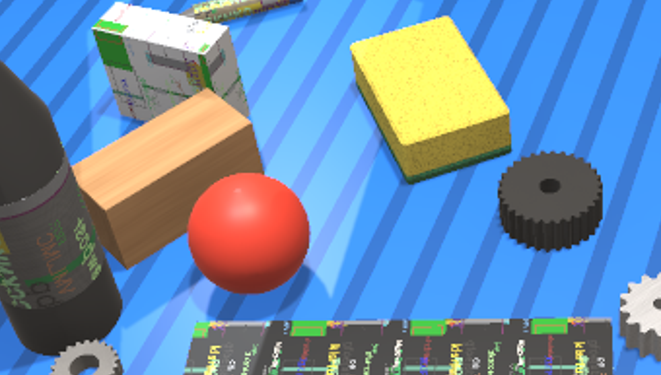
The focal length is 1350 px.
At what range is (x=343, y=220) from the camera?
0.80 meters

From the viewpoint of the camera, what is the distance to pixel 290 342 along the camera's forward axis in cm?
68.7

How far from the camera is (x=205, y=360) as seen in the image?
0.69 metres

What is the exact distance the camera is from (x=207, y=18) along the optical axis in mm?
939

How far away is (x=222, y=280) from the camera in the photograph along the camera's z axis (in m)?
0.73

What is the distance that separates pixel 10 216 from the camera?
0.68 m

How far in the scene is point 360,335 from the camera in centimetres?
68.4

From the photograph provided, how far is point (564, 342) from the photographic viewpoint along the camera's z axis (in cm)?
66.1

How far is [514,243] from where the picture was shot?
0.76 m
